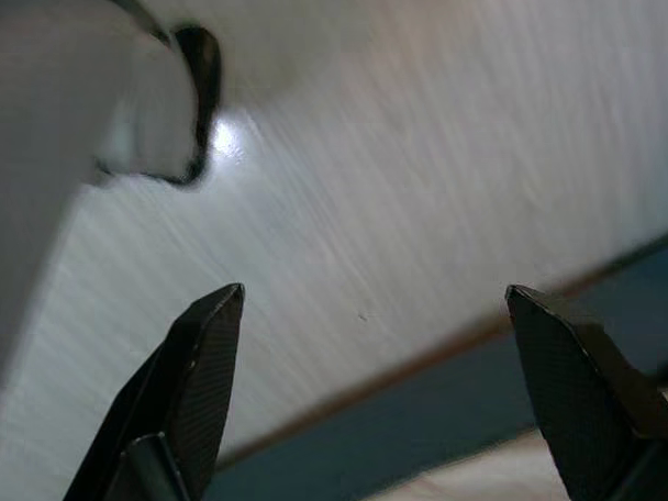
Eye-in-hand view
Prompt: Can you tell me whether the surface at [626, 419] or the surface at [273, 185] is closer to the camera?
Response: The surface at [626, 419]

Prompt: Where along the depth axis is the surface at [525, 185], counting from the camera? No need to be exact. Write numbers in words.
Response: Six hundred five millimetres

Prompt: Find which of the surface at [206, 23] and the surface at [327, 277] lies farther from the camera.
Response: The surface at [327, 277]

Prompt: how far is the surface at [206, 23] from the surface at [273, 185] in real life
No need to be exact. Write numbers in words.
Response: Two hundred five millimetres

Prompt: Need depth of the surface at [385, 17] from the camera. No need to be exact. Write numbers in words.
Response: Five hundred twelve millimetres

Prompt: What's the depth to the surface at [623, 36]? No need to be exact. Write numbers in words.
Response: Five hundred twenty-nine millimetres

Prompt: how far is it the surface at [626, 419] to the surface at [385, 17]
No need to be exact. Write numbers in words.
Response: Five hundred thirty-six millimetres

